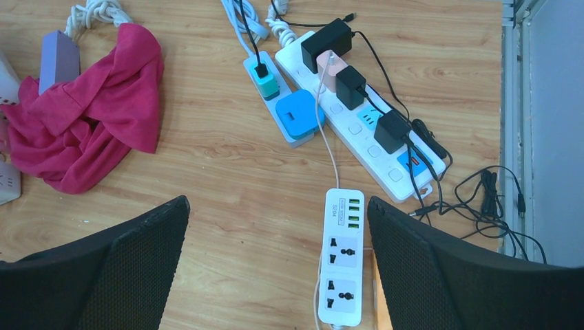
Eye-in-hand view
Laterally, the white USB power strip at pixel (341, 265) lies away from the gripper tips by 6.8cm to the right.
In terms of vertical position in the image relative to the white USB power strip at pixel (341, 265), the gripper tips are further up.
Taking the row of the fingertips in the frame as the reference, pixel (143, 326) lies below it.
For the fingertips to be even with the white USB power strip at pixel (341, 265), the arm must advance 5.4cm.
